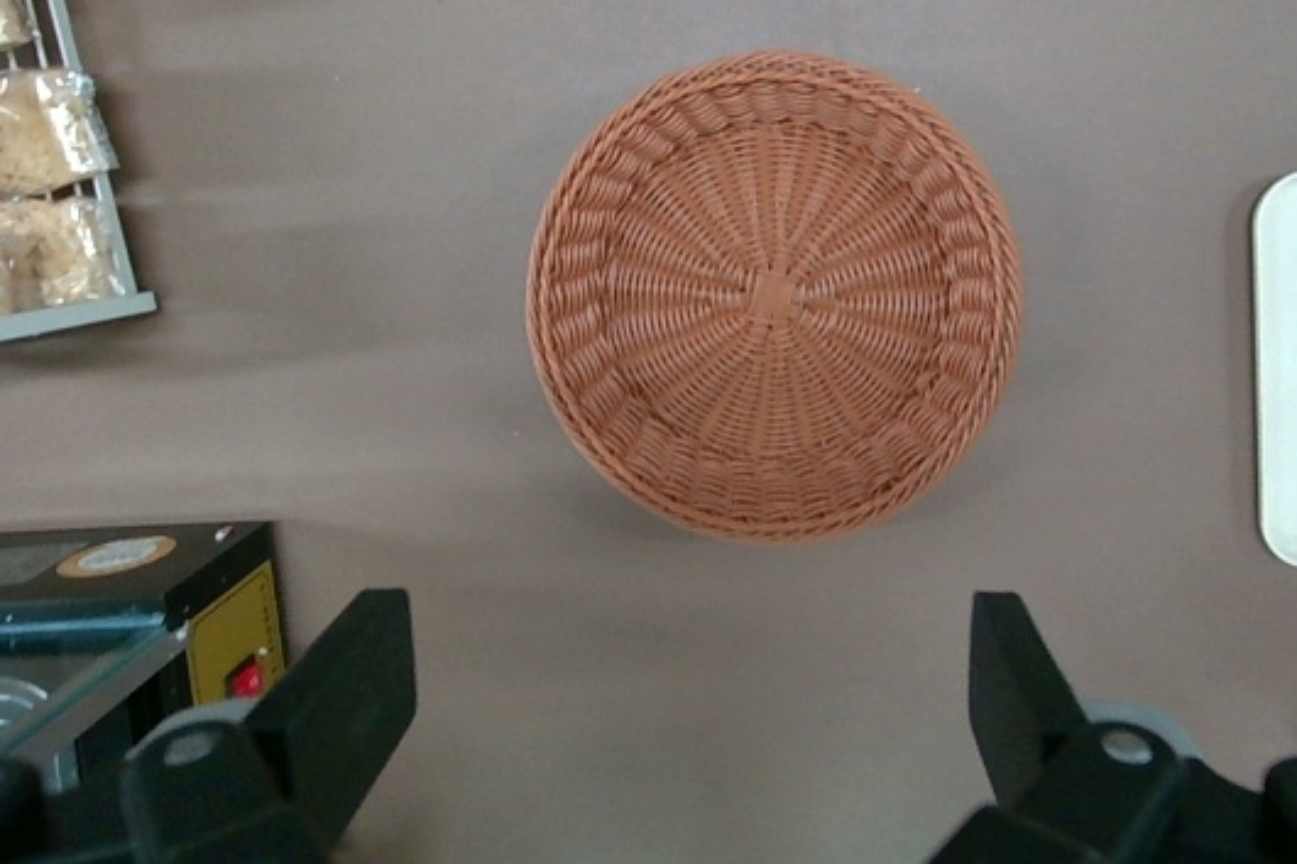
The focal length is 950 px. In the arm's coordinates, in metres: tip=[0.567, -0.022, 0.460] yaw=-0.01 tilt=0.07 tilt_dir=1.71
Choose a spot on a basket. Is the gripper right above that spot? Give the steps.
Basket: pixel (774, 294)
Where the gripper would land: (754, 315)
Offset right in the picture ≈ 0.013 m
Offset up in the picture ≈ 0.013 m
Picture right, in the arm's axes = (cos(yaw), sin(yaw)) = (cos(-0.01), sin(-0.01)) = (1.000, -0.010)
Picture up, in the arm's axes = (-sin(yaw), cos(yaw)) = (0.010, 1.000)
Move = offset right × picture right + offset up × picture up = 0.013 × (1.000, -0.010) + 0.013 × (0.010, 1.000) = (0.013, 0.013) m
Goal = tip + move = (0.567, -0.022) + (0.013, 0.013) = (0.580, -0.009) m
Distance to move = √(0.013² + 0.013²) = 0.018 m
Lined up (within 0.02 m)? 0.018 < 0.02, so yes
